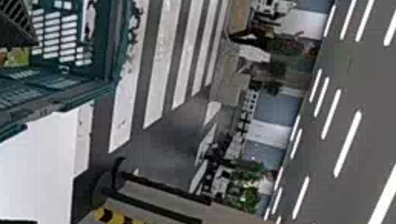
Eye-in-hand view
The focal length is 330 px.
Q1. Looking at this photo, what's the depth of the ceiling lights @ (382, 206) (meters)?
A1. 4.01

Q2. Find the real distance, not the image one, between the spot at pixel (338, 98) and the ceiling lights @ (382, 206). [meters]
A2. 4.68

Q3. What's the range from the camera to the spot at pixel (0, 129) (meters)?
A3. 0.25

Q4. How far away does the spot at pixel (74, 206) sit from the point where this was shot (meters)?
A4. 2.32

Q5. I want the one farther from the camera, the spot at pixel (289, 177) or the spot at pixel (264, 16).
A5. spot at pixel (289, 177)

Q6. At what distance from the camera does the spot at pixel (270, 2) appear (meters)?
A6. 8.87

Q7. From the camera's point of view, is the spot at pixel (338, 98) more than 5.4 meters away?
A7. Yes

